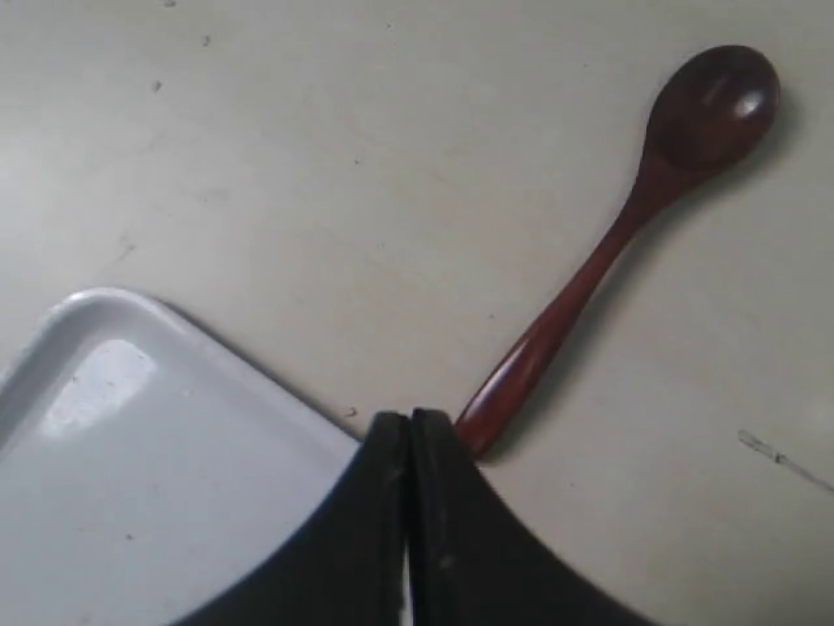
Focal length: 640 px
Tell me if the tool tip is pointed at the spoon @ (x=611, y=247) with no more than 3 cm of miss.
no
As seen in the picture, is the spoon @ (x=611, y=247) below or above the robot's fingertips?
above
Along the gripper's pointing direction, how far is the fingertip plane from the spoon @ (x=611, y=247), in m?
0.117 m
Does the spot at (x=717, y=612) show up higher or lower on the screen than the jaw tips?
lower
